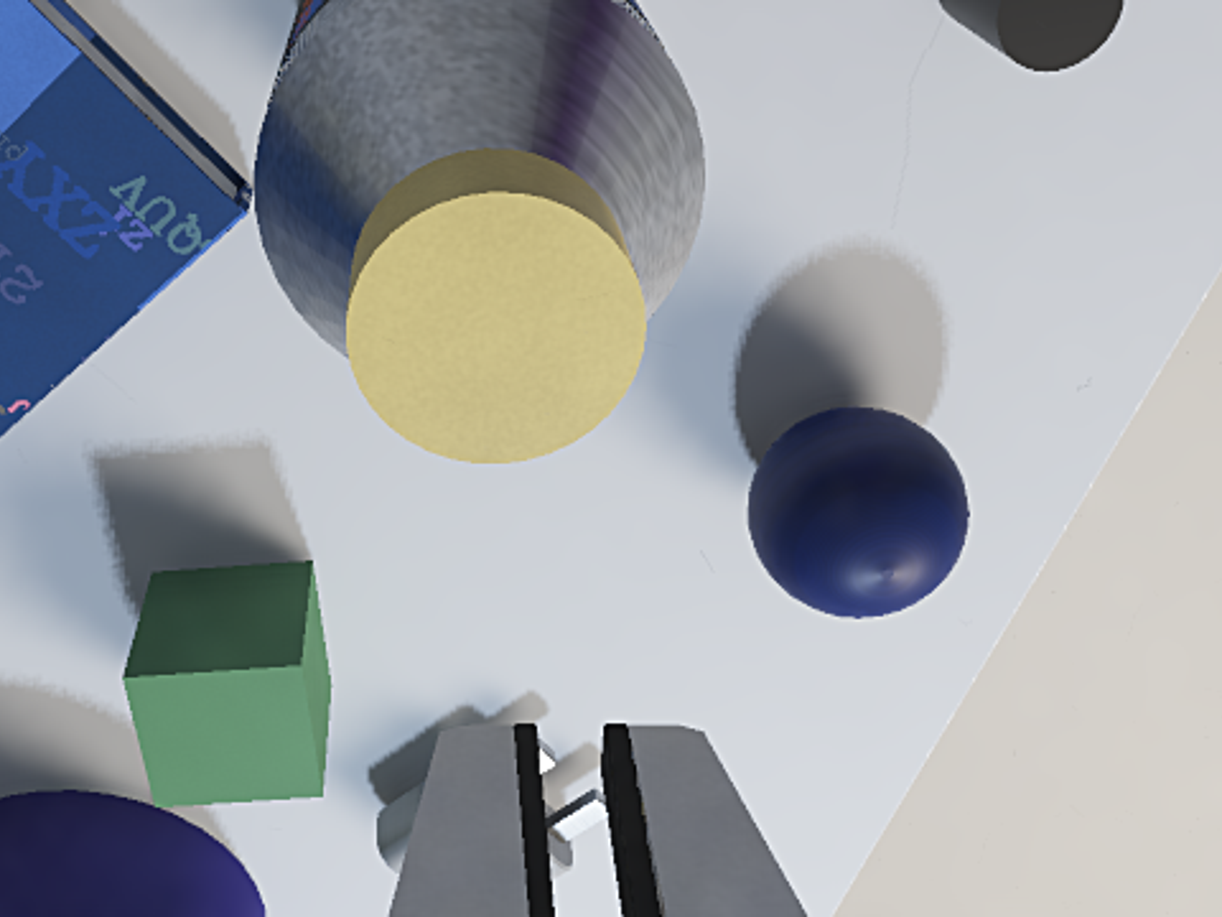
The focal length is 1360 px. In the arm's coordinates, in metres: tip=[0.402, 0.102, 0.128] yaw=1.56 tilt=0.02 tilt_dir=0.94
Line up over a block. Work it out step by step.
Block: at (230, 683)
Spot straight below the gripper: (528, 458)
Offset right in the picture ~ -0.051 m
Offset up in the picture ~ -0.108 m
Picture right, in the arm's axes = (cos(yaw), sin(yaw)) = (cos(1.56), sin(1.56)) = (0.011, 1.000)
Picture up, in the arm's axes = (-sin(yaw), cos(yaw)) = (-1.000, 0.011)
Move = offset right * picture right + offset up * picture up = -0.051 * (0.011, 1.000) + (-0.108) * (-1.000, 0.011) = (0.107, -0.052) m
Target = tip + move = (0.402, 0.102) + (0.107, -0.052) = (0.509, 0.050) m
Distance to move = sqrt(0.107**2 + (-0.052)**2) = 0.119 m
Already lined up (within 0.02 m)? 0.119 >= 0.02, so no
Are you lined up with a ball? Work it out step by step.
Ball: at (859, 513)
Spot straight below the gripper: (528, 458)
Offset right in the picture ~ 0.071 m
Offset up in the picture ~ -0.067 m
Picture right, in the arm's axes = (cos(yaw), sin(yaw)) = (cos(1.56), sin(1.56)) = (0.011, 1.000)
Picture up, in the arm's axes = (-sin(yaw), cos(yaw)) = (-1.000, 0.011)
Move = offset right * picture right + offset up * picture up = 0.071 * (0.011, 1.000) + (-0.067) * (-1.000, 0.011) = (0.068, 0.070) m
Target = tip + move = (0.402, 0.102) + (0.068, 0.070) = (0.470, 0.172) m
Distance to move = sqrt(0.068**2 + 0.070**2) = 0.098 m
Lined up (within 0.02 m)? 0.098 >= 0.02, so no
